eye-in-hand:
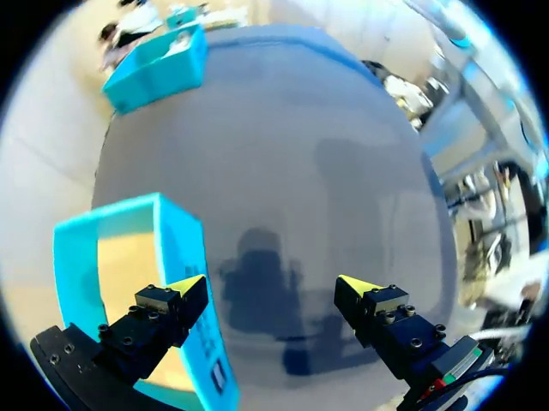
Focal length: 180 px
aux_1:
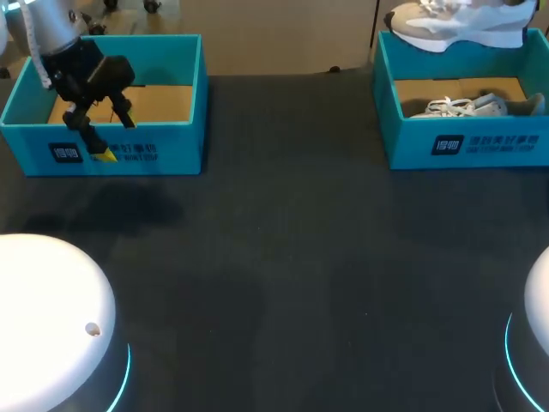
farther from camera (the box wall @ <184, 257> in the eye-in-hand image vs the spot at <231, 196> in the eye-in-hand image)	the spot at <231, 196> in the eye-in-hand image
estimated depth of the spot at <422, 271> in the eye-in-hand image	30 cm
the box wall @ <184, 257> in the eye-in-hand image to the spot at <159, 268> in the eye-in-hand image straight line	6 cm
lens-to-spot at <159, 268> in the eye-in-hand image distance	15 cm
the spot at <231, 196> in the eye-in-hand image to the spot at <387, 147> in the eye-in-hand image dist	40 cm
